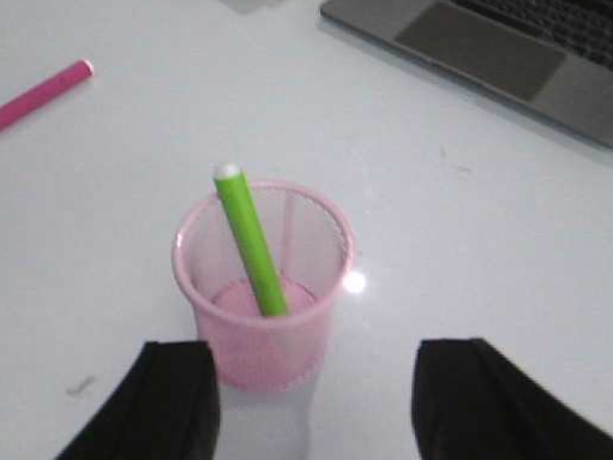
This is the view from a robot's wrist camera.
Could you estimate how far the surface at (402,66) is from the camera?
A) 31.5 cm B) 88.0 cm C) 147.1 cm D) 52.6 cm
D) 52.6 cm

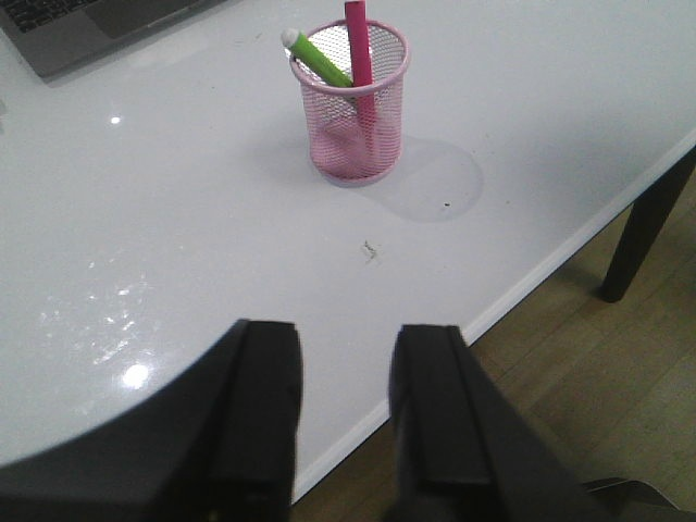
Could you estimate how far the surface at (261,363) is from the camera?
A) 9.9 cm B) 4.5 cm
A) 9.9 cm

